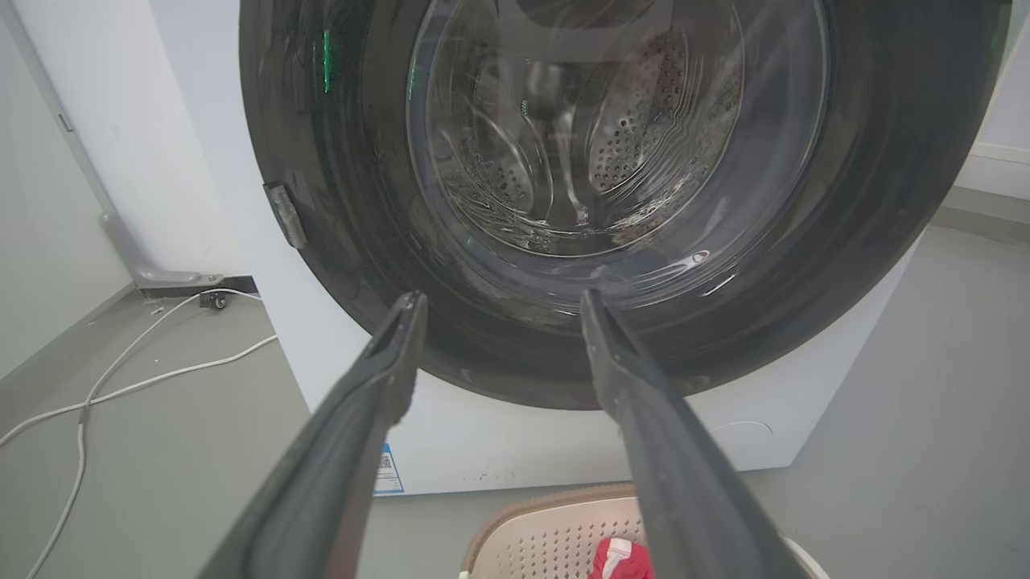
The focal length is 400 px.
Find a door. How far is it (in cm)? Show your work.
Pixel: (869, 202)
Opposite edges: (269, 205), (939, 205)
Apparent span = 939 - 269 = 670 px
Actual span ~ 48.6 cm
Distance = focal length * actual span / apparent span = 400 * 48.6 / 670 = 29.0 cm
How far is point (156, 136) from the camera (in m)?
0.817
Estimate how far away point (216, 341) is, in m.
0.884
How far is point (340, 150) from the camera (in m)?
0.270
